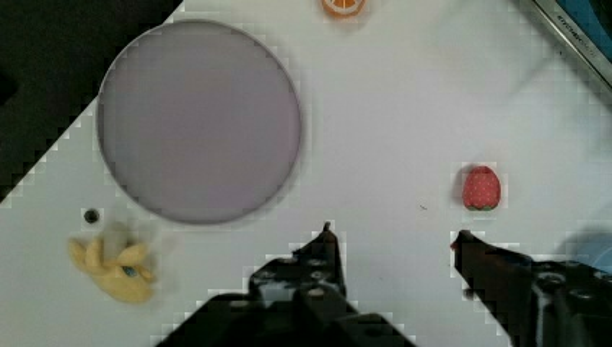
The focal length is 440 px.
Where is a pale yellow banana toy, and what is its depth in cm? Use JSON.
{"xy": [116, 263], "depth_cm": 52.7}
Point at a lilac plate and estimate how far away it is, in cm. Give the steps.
Pixel: (198, 120)
Edges: (97, 122), (302, 122)
Size in pixels = 302 - 97 = 205 px
Actual size ≈ 23.6 cm
Depth = focal length × actual size / size in pixels = 440 × 23.6 / 205 = 50.7 cm
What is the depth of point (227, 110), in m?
0.528
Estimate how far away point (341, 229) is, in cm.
54.9
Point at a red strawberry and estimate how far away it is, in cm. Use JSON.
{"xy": [481, 188], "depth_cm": 53.9}
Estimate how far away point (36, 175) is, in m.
0.540
